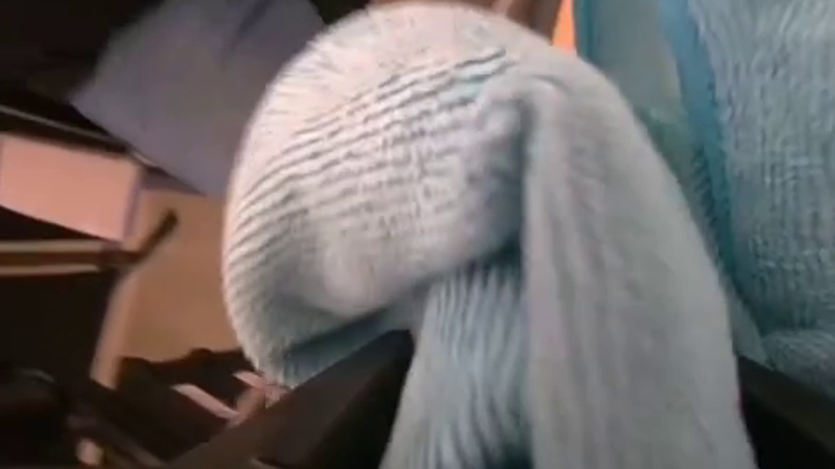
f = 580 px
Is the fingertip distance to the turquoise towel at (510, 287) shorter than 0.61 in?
Nope
